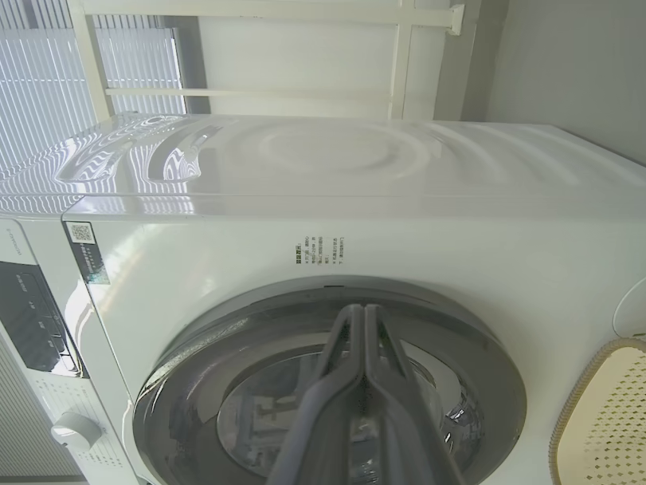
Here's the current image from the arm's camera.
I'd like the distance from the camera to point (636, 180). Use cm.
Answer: 48.4cm from the camera.
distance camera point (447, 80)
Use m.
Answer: 1.173m from the camera.
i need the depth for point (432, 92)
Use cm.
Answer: Around 125.3cm.
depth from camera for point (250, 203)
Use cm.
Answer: Maybe 38.7cm.
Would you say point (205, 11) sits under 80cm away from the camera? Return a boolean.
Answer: false
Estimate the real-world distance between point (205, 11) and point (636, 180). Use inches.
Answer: Somewhere around 44.0in.
